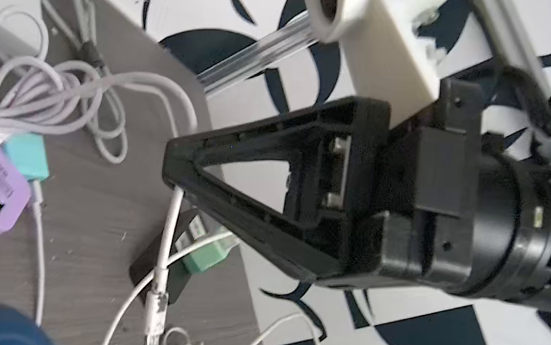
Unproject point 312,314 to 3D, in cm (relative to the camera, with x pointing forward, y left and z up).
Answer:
(78.8, -5.5, -22.2)

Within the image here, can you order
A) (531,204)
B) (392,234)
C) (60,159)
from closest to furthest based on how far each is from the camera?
(392,234) → (531,204) → (60,159)

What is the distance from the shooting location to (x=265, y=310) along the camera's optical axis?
0.808m

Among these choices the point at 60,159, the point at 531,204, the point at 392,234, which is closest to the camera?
the point at 392,234

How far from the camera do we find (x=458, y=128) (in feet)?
0.570

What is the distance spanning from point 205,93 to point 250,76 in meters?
0.087

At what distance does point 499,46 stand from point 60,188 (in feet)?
2.018

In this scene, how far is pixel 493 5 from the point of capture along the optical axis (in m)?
0.748

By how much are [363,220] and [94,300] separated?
29.2cm

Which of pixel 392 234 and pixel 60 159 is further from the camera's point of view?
pixel 60 159

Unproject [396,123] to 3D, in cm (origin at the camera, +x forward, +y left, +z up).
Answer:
(21.0, -4.5, 1.7)

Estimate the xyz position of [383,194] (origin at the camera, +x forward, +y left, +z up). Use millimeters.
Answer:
(182, -36, -9)

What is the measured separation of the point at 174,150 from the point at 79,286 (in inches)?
9.59

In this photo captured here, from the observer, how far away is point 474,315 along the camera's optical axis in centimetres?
72.7

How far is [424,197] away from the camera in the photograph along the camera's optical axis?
0.543ft

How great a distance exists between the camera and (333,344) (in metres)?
0.768

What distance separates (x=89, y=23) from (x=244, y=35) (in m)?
0.376

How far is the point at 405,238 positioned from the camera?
164mm

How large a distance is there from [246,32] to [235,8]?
61mm

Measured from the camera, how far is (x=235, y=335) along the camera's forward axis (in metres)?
0.652

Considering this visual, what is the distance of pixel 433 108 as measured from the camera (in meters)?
0.179

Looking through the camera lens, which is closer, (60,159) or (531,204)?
(531,204)
